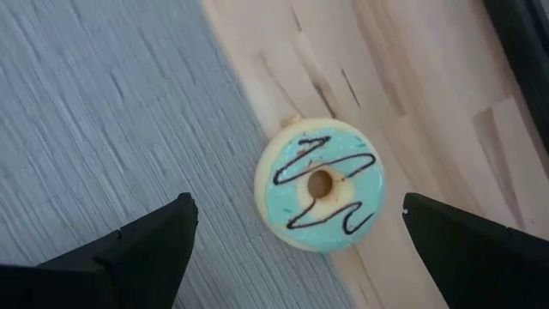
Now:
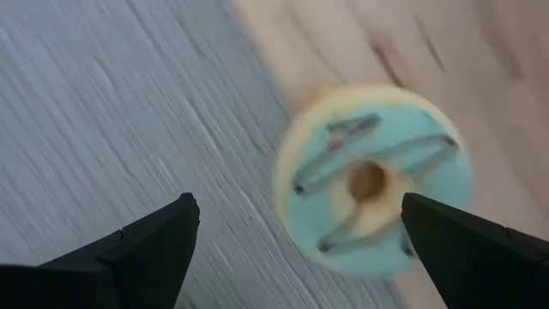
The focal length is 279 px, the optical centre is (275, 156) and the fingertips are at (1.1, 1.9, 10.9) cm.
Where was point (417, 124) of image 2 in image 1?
[353, 144]
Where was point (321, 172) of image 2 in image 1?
[292, 172]
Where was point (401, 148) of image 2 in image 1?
[342, 159]
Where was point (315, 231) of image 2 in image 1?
[285, 215]
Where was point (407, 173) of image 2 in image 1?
[346, 177]
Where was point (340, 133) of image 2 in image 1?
[305, 147]
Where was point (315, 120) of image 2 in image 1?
[289, 137]
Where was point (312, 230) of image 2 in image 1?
[283, 214]
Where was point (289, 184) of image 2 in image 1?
[270, 179]
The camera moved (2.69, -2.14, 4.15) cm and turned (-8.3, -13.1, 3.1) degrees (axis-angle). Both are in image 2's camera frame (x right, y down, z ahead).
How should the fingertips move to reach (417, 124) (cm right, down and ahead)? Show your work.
Match in image 1: (353, 144)
Lens distortion: small
Corrected for the turn = (353, 144) rotated by (8.3, 13.1, -3.1) degrees = (428, 93)
Parallax in y = 93 - 124 = -31 px
Pixels from centre = 93 - 156 = -63 px
Depth = (focal length * move down - pixels from centre * move ahead) / parallax = (279 * (-2.14) - (-63) * 4.15) / (-31) = (-597.06 - (-261.45)) / (-31) = -335.61 / (-31) = 10.8 cm
Right of the camera = (x - centre x) * depth / focal length = (417 - 275) * 10.8 / 279 = 5.5 cm
Down from the camera = (y - centre y) * depth / focal length = (124 - 156) * 10.8 / 279 = -1.2 cm
From the fingertips = (right, down, depth) - fingertips = (5.5, -1.2, 10.8) - (1.1, 1.9, 10.9) = (4.4, -3.1, -0.1) cm
Is that point where the fingertips would close? no
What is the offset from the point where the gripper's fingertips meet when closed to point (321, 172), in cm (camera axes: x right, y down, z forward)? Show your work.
Match in image 1: (292, 172)
Lens distortion: small
Corrected for the turn = (292, 172) rotated by (8.3, 13.1, -3.1) degrees = (358, 128)
Parallax in y = 128 - 172 = -44 px
Pixels from centre = 128 - 156 = -28 px
Depth = (focal length * move down - pixels from centre * move ahead) / parallax = (279 * (-2.14) - (-28) * 4.15) / (-44) = (-597.06 - (-116.2)) / (-44) = -480.86 / (-44) = 10.9 cm
Right of the camera = (x - centre x) * depth / focal length = (321 - 275) * 10.9 / 279 = 1.8 cm
Down from the camera = (y - centre y) * depth / focal length = (172 - 156) * 10.9 / 279 = 0.6 cm
From the fingertips = (right, down, depth) - fingertips = (1.8, 0.6, 10.9) - (1.1, 1.9, 10.9) = (0.7, -1.3, 0.0) cm
Is that point where the fingertips would close? maybe
